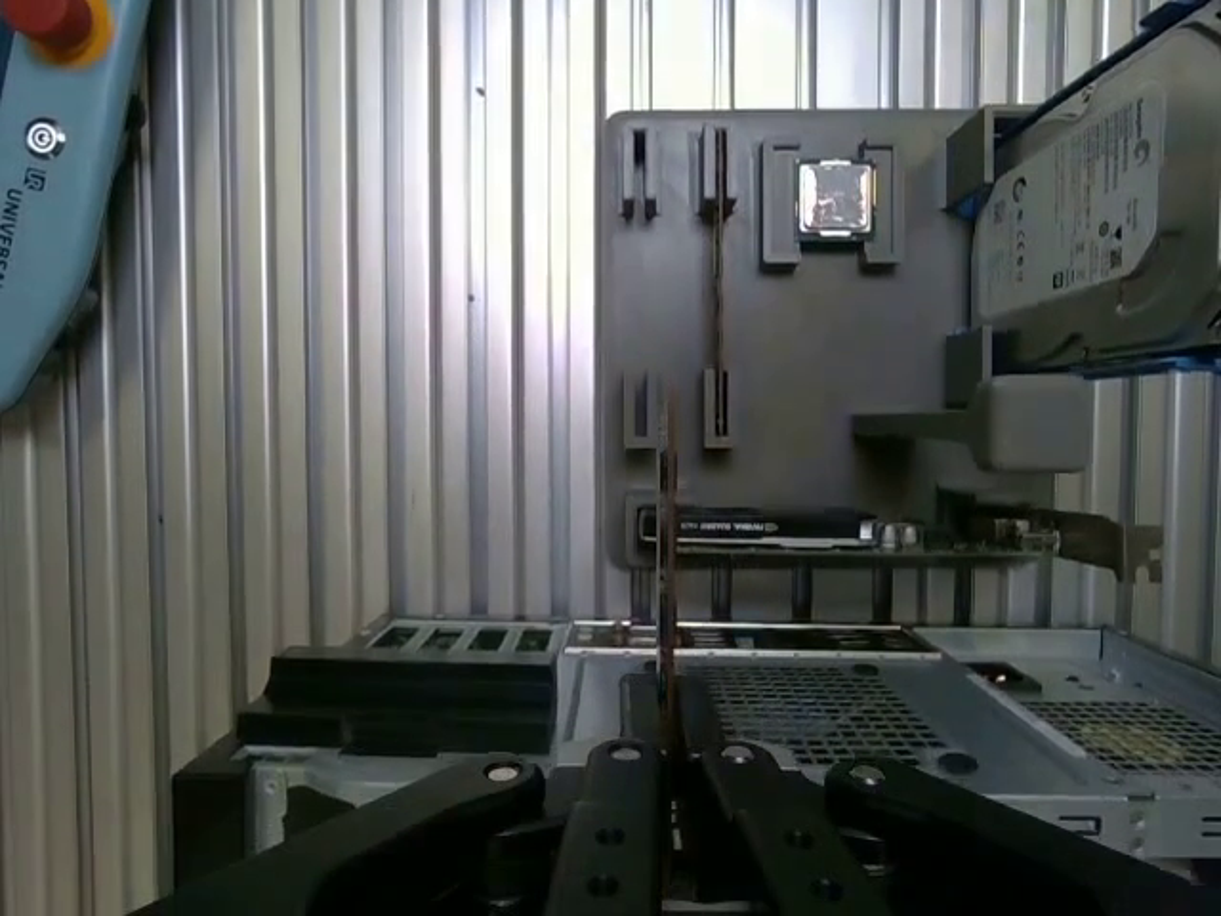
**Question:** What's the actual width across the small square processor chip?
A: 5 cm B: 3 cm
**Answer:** B

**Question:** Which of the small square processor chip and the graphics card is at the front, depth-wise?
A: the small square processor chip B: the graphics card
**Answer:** B

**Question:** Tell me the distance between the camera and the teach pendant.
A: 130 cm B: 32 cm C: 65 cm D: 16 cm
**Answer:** B

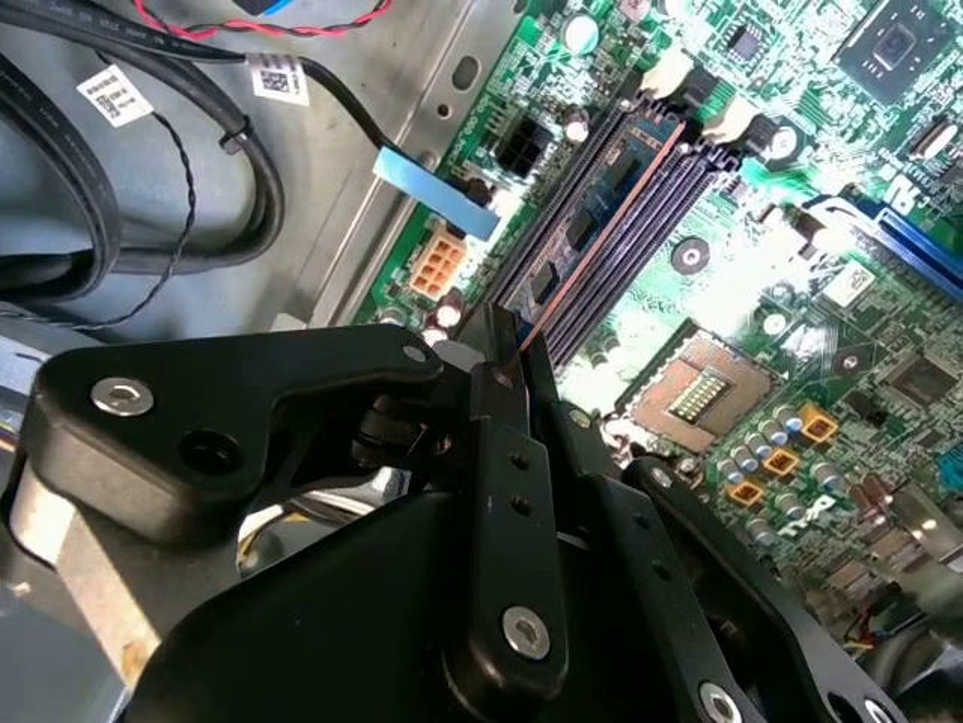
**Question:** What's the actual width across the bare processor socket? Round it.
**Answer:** 4 cm.

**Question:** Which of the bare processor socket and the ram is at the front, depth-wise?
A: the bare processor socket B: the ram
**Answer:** B

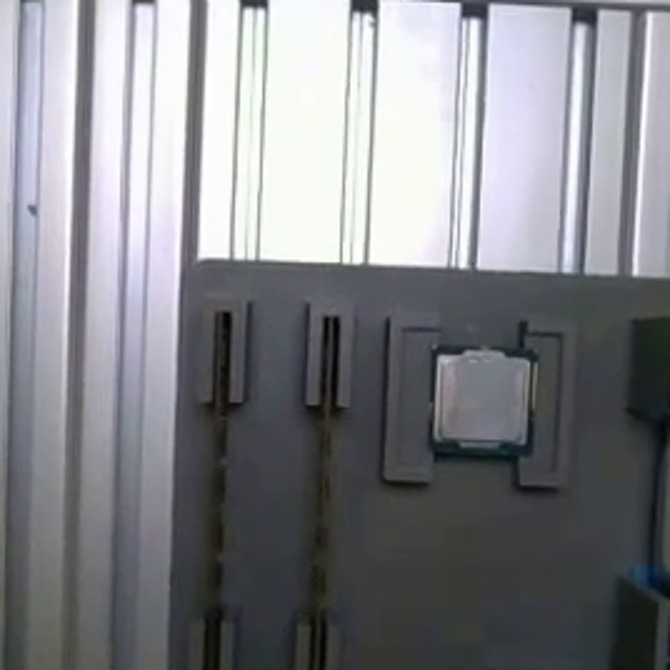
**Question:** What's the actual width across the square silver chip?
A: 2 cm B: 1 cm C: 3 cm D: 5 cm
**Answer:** C

